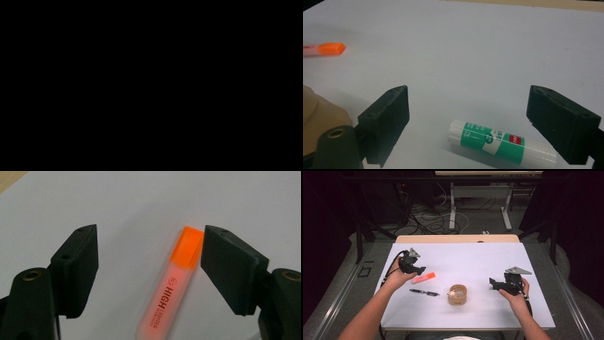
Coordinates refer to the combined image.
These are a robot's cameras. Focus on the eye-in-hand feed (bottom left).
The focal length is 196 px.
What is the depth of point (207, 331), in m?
0.171
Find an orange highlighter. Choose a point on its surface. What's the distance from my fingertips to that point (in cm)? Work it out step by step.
Where the fingertips would meet: at (154, 250), depth ~ 11.4 cm
Orange highlighter: at (169, 287), depth ~ 17.5 cm
Forward = object depth - fingertip depth = 17.5 - 11.4 = 6.1 cm
Right of the fingertips ~ 1.9 cm
Down from the fingertips ~ 3.7 cm
Distance = sqrt(forward**2 + right**2 + down**2) = sqrt(6.1**2 + 1.9**2 + 3.7**2) = 7.4 cm
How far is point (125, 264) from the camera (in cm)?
20.6
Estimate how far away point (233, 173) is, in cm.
22.0
